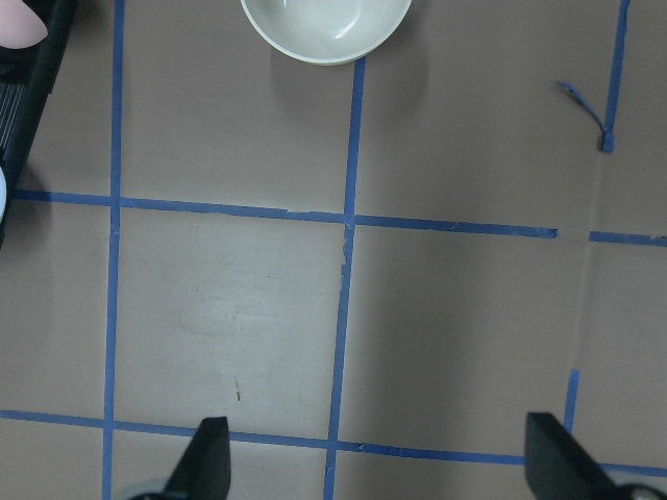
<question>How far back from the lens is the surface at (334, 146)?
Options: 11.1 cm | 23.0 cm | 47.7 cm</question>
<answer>47.7 cm</answer>
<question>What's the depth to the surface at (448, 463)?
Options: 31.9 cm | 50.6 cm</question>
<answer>50.6 cm</answer>
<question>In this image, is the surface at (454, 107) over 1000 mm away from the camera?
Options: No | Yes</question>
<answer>No</answer>
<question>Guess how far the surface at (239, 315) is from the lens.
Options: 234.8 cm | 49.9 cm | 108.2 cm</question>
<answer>49.9 cm</answer>
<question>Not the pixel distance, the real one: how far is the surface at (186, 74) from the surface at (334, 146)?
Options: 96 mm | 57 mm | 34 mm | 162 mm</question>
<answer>162 mm</answer>
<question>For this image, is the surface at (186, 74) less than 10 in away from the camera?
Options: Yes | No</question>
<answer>No</answer>
